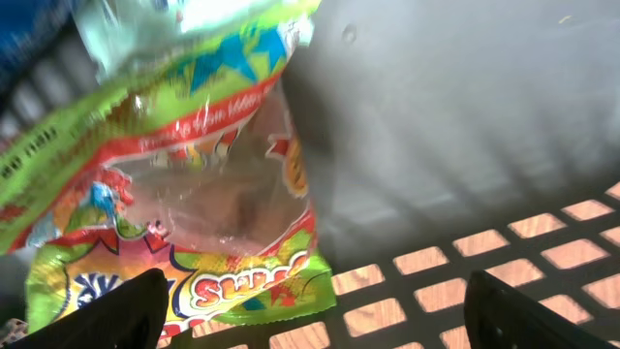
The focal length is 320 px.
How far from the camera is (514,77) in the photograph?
0.538 ft

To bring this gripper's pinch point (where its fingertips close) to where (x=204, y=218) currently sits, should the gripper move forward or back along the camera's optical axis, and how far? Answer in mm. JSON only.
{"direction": "forward", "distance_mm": 23}

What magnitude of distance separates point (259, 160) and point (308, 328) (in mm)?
83

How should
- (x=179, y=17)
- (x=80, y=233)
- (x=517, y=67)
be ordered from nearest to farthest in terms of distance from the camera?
1. (x=179, y=17)
2. (x=80, y=233)
3. (x=517, y=67)

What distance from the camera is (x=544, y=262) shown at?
6.26 inches

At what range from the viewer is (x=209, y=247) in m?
0.12

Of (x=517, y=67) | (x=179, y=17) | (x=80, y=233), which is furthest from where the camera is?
(x=517, y=67)

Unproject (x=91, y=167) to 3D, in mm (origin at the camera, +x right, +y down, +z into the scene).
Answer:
(-79, -3, 111)

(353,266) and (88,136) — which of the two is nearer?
(88,136)

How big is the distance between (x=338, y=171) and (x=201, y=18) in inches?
3.66

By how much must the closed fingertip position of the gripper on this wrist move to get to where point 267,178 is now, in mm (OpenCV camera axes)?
(-16, -32, 27)

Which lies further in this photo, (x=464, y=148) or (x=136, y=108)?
(x=464, y=148)

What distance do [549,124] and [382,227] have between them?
11.3 cm

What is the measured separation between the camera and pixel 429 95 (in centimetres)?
15.8

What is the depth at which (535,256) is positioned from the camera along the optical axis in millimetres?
163

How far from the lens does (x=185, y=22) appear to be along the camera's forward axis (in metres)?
0.10

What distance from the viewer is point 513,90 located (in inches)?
6.56

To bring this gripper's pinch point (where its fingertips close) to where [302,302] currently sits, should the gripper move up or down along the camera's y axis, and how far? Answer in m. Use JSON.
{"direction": "down", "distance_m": 0.028}

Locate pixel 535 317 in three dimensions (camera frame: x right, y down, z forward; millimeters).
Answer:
(48, 30, 66)

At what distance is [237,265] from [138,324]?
5.3cm

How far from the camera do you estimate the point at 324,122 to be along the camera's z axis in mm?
152

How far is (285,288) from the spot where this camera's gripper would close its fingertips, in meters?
0.06

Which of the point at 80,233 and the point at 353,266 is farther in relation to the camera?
the point at 353,266

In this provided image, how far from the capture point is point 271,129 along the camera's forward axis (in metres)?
0.12

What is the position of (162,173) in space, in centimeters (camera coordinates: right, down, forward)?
(-5.4, -0.1, 11.5)

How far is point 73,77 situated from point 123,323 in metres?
0.10

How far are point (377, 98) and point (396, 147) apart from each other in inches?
1.13
